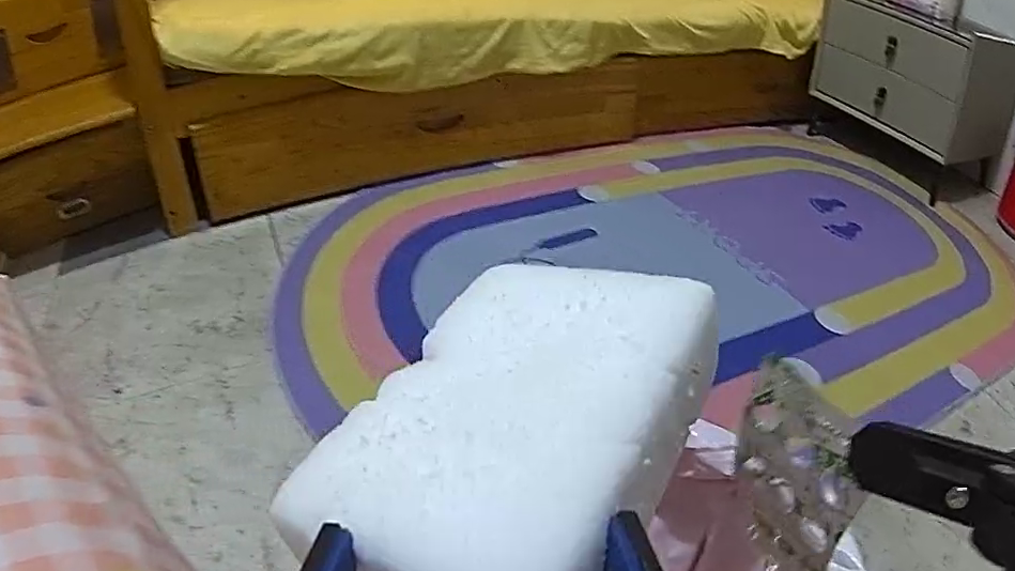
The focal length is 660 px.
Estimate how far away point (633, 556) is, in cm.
10.0
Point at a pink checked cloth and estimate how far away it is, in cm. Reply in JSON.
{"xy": [18, 558], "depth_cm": 16.5}
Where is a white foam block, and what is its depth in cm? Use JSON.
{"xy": [547, 409], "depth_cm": 13.2}
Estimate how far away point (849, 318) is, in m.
0.918
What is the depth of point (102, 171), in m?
1.097
